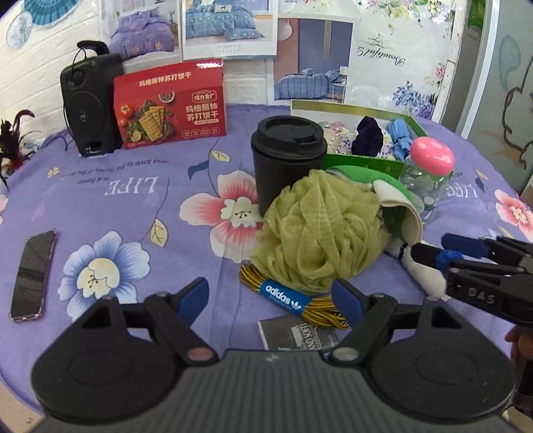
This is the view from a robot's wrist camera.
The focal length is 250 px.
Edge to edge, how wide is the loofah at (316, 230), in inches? about 4.4 inches
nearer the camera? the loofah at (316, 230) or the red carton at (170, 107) the loofah
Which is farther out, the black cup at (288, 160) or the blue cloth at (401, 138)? the blue cloth
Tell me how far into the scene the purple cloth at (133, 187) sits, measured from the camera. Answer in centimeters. about 35.8 centimeters
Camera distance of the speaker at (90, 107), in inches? about 14.2 inches
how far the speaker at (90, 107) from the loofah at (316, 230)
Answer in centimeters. about 50.4 centimeters
